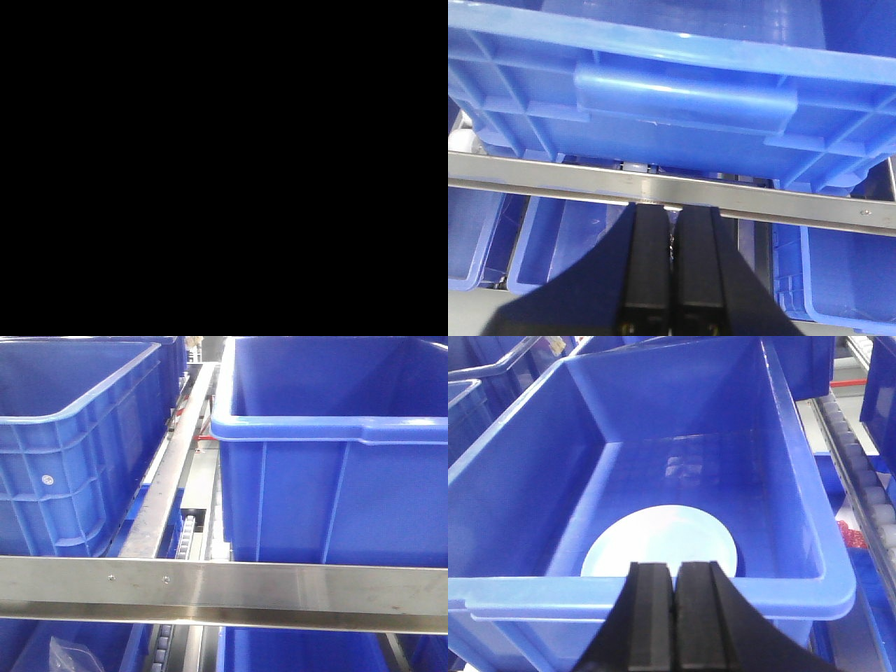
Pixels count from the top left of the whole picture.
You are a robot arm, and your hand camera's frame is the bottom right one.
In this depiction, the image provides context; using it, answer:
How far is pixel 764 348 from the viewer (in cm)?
49.1

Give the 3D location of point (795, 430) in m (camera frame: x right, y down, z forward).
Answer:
(0.115, -0.057, 0.323)

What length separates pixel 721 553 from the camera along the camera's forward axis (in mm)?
410

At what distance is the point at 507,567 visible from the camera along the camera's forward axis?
410 millimetres

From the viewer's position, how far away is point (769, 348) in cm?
48.9

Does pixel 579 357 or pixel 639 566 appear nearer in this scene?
pixel 639 566

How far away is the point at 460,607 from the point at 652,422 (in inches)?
18.74

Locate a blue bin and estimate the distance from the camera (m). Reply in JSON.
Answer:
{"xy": [798, 469], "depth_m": 0.279}

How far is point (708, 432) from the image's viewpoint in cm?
64.5

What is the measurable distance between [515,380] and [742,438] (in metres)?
0.424

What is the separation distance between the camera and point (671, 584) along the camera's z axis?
0.099m

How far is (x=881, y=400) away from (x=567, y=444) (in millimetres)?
500

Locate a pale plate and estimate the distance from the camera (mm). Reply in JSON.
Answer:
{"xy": [658, 542], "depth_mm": 446}

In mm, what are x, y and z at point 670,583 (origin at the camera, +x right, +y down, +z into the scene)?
(0, 26, 99)

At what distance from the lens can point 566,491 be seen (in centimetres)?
55.9

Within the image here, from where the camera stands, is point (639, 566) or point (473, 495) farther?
point (473, 495)

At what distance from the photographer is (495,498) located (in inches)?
15.90

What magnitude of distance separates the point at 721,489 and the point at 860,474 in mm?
213

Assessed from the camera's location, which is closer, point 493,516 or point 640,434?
point 493,516
